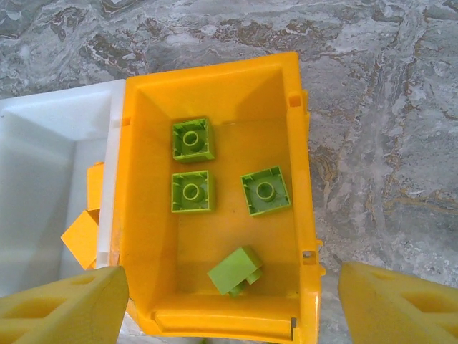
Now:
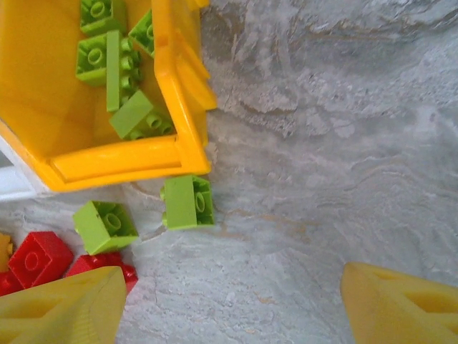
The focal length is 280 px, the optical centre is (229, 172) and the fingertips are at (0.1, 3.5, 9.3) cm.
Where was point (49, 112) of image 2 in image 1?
[152, 258]
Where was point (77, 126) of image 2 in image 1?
[168, 257]
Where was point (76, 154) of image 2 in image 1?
[184, 313]
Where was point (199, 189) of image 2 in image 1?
out of view
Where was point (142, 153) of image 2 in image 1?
[252, 324]
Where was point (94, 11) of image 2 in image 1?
[188, 141]
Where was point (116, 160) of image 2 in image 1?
[222, 324]
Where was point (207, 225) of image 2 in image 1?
out of view
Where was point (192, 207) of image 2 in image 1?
out of view
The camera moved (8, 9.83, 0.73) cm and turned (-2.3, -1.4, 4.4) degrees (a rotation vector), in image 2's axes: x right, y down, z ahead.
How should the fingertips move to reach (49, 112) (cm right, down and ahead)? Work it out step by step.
Same point in image 1: (152, 258)
Lens distortion: small
Without the rotation = (152, 258) rotated by (2.3, 1.4, -4.4) degrees = (166, 251)
Shift in y = 251 - 112 = 139 px
Pixels from centre = 251 - 172 = 79 px
Depth = (focal length × move down - pixels from centre × move ahead) / shift = (280 × 9.83 - 79 × 0.73) / 139 = (2752.4 - 57.67) / 139 = 2694.73 / 139 = 19.4 cm
Right of the camera = (x - centre x) × depth / focal length = (49 - 229) × 19.4 / 280 = -12.5 cm
Down from the camera = (y - centre y) × depth / focal length = (112 - 172) × 19.4 / 280 = -4.2 cm
Offset = (right, down, depth) - fingertips = (-12.5, -4.2, 19.4) - (0.1, 3.5, 9.3) = (-12.6, -7.7, 10.1) cm
Between the fingers? no
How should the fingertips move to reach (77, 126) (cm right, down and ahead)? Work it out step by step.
Same point in image 1: (168, 257)
Lens distortion: small
Without the rotation = (168, 257) rotated by (2.3, 1.4, -4.4) degrees = (182, 249)
Shift in y = 249 - 126 = 123 px
Pixels from centre = 249 - 172 = 77 px
Depth = (focal length × move down - pixels from centre × move ahead) / shift = (280 × 9.83 - 77 × 0.73) / 123 = (2752.4 - 56.21) / 123 = 2696.19 / 123 = 21.9 cm
Right of the camera = (x - centre x) × depth / focal length = (77 - 229) × 21.9 / 280 = -11.9 cm
Down from the camera = (y - centre y) × depth / focal length = (126 - 172) × 21.9 / 280 = -3.6 cm
Offset = (right, down, depth) - fingertips = (-11.9, -3.6, 21.9) - (0.1, 3.5, 9.3) = (-12.0, -7.1, 12.6) cm
Between the fingers? no
